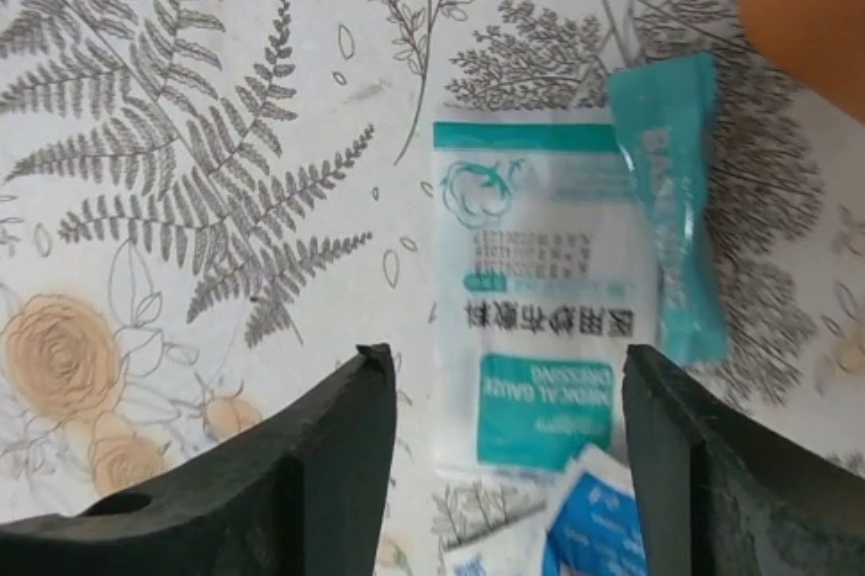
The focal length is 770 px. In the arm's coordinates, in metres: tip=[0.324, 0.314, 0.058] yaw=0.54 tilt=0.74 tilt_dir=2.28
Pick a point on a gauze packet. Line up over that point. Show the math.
Gauze packet: pixel (544, 239)
Going straight down, the gripper lands at: (542, 307)
Offset right in the image ≈ 0.001 m
Offset up in the image ≈ 0.017 m
Image right, in the arm's axes = (cos(yaw), sin(yaw)) = (cos(0.54), sin(0.54)) = (0.858, 0.514)
Image up, in the arm's axes = (-sin(yaw), cos(yaw)) = (-0.514, 0.858)
Move = offset right × image right + offset up × image up = 0.001 × (0.858, 0.514) + 0.017 × (-0.514, 0.858) = (-0.008, 0.015) m
Target = tip + move = (0.324, 0.314) + (-0.008, 0.015) = (0.316, 0.329) m
Length of the move = √((-0.008)² + 0.015²) = 0.017 m
Lined up before moving (within 0.02 m)? 0.017 < 0.02, so yes
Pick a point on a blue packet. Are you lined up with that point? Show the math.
Blue packet: pixel (659, 90)
Going straight down, the gripper lands at: (542, 307)
Offset right in the image ≈ 0.029 m
Offset up in the image ≈ 0.054 m
Image right, in the arm's axes = (cos(yaw), sin(yaw)) = (cos(0.54), sin(0.54)) = (0.858, 0.514)
Image up, in the arm's axes = (-sin(yaw), cos(yaw)) = (-0.514, 0.858)
Move = offset right × image right + offset up × image up = 0.029 × (0.858, 0.514) + 0.054 × (-0.514, 0.858) = (-0.003, 0.061) m
Target = tip + move = (0.324, 0.314) + (-0.003, 0.061) = (0.321, 0.375) m
Length of the move = √((-0.003)² + 0.061²) = 0.061 m
Lined up (within 0.02 m)? 0.061 ≥ 0.02, so no
